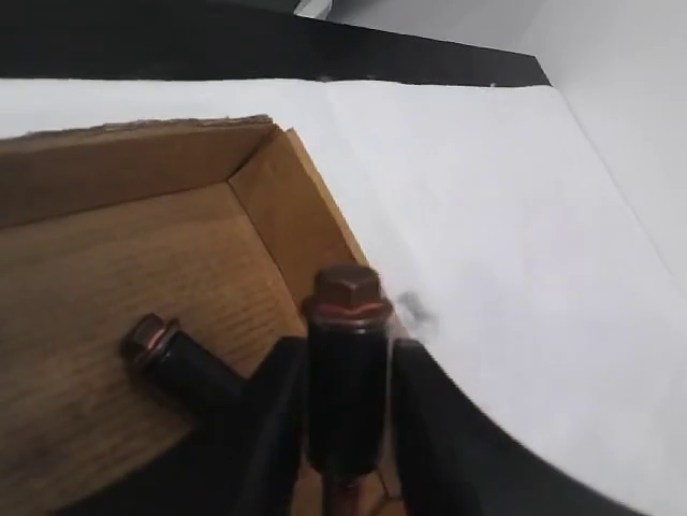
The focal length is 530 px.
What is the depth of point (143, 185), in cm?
20.1
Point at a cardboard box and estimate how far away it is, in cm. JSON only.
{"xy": [204, 223], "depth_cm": 22.3}
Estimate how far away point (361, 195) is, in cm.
29.8
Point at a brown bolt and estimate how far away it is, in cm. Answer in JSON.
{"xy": [347, 300], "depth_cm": 10.5}
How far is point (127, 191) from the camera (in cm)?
19.8
